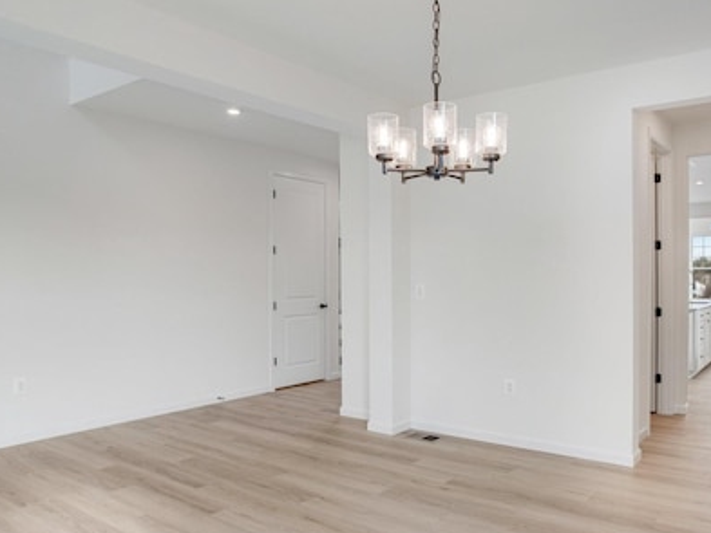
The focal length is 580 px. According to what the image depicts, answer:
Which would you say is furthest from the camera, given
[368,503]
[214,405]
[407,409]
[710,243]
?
[710,243]

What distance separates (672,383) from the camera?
5.04 metres

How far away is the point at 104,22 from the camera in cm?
301

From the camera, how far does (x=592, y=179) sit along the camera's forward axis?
3.86m

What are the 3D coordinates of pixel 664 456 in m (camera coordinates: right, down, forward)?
(2.17, 1.33, 3.81)

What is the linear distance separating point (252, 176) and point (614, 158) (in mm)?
3835

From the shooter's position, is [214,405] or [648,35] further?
[214,405]

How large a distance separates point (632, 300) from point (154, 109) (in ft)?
13.4

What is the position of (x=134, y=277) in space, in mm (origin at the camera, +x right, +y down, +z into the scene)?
(-1942, 114, 5396)

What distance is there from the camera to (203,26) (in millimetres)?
3369

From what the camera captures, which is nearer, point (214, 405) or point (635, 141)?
point (635, 141)

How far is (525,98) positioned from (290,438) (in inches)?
123

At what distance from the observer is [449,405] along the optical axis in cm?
459

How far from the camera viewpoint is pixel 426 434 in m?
4.58

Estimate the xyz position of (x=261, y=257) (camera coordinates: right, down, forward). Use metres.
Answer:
(-1.00, -0.08, 6.47)

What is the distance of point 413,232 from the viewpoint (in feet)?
15.8

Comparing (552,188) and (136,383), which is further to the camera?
(136,383)

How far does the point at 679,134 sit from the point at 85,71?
4.95 m

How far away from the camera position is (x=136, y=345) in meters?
5.38

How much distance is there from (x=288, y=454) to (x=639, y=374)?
254cm

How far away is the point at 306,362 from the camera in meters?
6.93

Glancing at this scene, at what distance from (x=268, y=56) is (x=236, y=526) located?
2.72 m

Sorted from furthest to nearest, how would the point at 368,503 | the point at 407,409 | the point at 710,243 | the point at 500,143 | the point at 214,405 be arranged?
the point at 710,243 → the point at 214,405 → the point at 407,409 → the point at 368,503 → the point at 500,143
